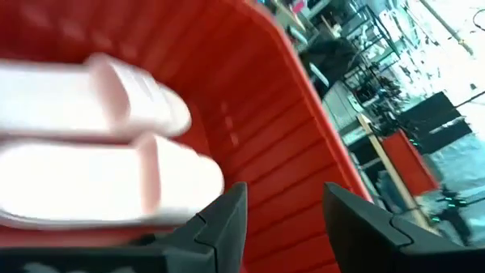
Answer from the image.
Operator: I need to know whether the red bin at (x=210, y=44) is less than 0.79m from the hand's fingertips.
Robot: Yep
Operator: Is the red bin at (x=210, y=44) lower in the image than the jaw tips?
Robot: Nope.
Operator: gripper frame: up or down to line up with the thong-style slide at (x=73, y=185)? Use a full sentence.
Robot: In the end effector's frame, the vertical direction toward the thong-style slide at (x=73, y=185) is down.
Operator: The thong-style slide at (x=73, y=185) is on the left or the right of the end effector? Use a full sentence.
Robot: Horizontally, the thong-style slide at (x=73, y=185) is offset from the gripper to the left.
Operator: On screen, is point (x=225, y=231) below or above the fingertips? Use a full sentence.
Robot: In the image, point (x=225, y=231) is below the fingertips.
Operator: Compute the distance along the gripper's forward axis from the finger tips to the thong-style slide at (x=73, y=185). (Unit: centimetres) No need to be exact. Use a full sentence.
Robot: Counting only the direction the gripper points, the thong-style slide at (x=73, y=185) is ahead of the jaw tips by 12cm.
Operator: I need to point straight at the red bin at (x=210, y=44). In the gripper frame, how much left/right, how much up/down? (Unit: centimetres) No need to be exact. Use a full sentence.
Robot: The in-plane displacement from the gripper axis to the red bin at (x=210, y=44) amounts to 8cm to the left and 6cm up.
